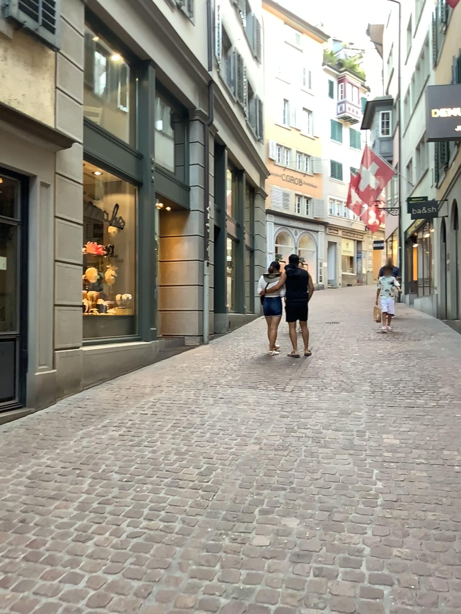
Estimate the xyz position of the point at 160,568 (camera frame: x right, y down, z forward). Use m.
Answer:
(-0.31, 1.22, 2.32)

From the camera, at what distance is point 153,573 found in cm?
228

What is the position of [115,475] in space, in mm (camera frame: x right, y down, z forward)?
(-755, 1155, 3381)

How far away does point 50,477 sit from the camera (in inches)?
132

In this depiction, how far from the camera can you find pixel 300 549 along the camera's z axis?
7.98 ft

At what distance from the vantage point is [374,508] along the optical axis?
2820 mm

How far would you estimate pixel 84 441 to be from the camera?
404cm

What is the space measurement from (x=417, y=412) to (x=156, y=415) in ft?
7.87

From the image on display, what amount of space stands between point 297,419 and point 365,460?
107cm

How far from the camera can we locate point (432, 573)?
2230 millimetres

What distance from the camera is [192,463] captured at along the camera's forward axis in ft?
11.8

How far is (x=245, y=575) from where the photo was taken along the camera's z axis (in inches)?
88.1

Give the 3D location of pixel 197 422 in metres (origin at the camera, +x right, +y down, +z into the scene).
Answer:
(-0.29, 1.08, 4.54)

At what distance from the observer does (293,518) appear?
2742mm
